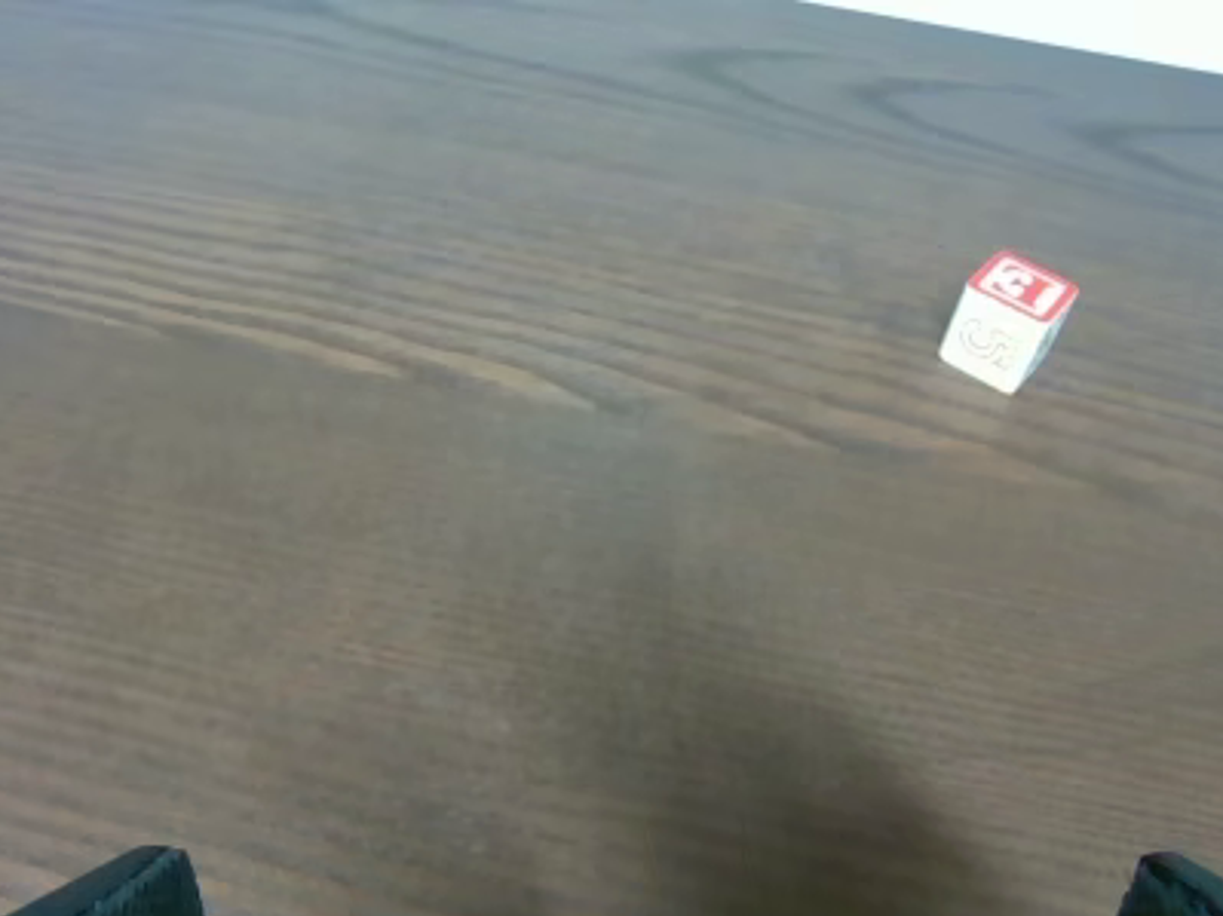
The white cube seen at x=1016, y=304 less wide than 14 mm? no
